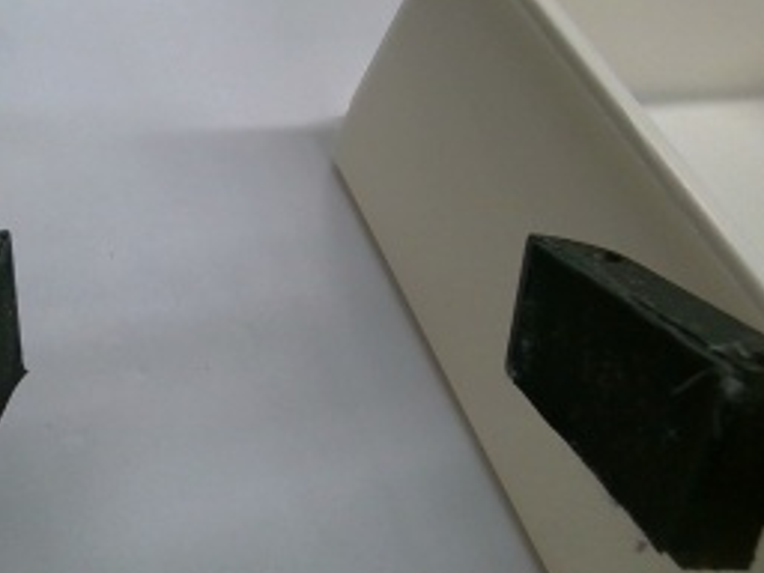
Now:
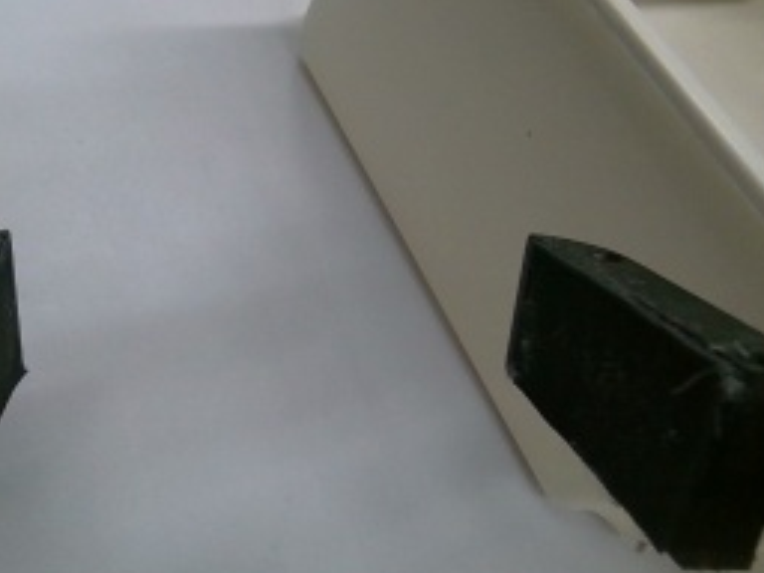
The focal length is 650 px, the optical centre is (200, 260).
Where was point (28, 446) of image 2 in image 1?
out of view
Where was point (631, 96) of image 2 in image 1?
[689, 257]
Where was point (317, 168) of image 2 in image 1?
[350, 275]
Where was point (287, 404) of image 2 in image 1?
[318, 534]
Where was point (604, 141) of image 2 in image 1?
hidden
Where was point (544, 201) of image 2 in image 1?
hidden
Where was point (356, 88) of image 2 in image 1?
[392, 197]
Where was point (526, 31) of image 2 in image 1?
[576, 173]
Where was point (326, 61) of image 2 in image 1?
[361, 166]
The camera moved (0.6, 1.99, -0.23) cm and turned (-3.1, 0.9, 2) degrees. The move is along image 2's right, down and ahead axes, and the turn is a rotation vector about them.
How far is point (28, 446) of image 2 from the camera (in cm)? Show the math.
Same point in image 1: out of view, so can't triangulate
Depth by eye ≈ 13.7 cm
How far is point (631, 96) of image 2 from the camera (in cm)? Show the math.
Same point in image 1: (689, 257)
Lens distortion: small
Without the rotation = (689, 257) rotated by (3.1, -0.9, -2) degrees = (673, 205)
Parallax in y = 205 - 96 = 109 px
Pixels from centre = 205 - 260 = -55 px
Depth = (focal length * move down - pixels from centre * move ahead) / parallax = (650 * 1.99 - (-55) * (-0.23)) / 109 = (1293.5 - 12.65) / 109 = 1280.85 / 109 = 11.8 cm
